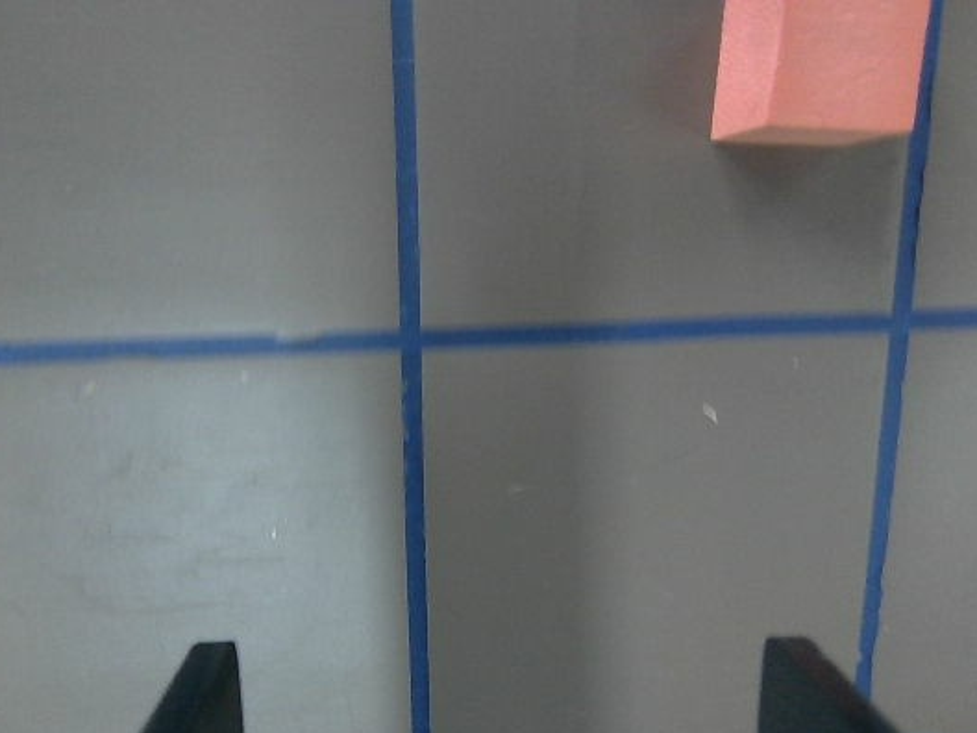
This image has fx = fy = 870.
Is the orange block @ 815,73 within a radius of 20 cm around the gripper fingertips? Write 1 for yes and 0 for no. 0
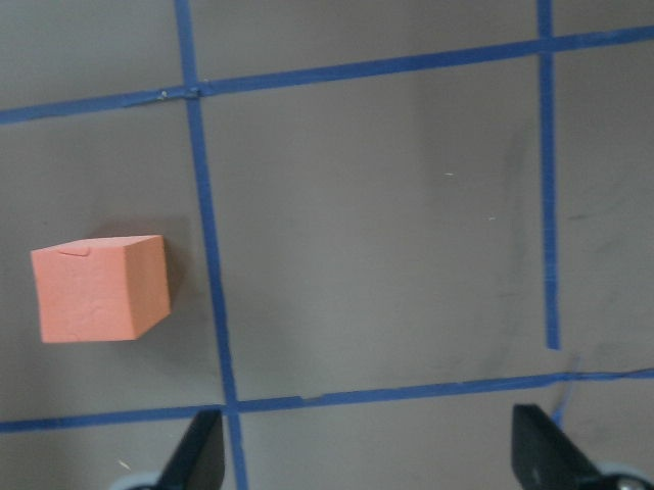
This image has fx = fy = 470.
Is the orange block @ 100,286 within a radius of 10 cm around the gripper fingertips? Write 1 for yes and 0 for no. 0
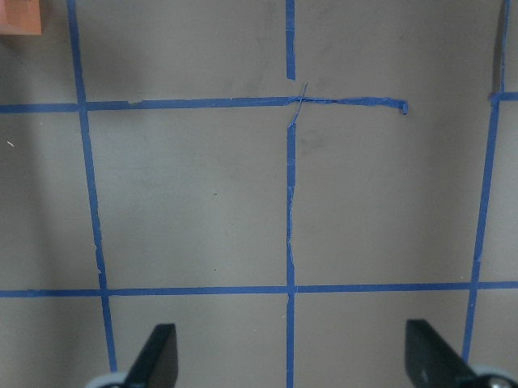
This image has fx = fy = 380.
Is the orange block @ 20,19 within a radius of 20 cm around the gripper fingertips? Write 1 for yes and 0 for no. 0
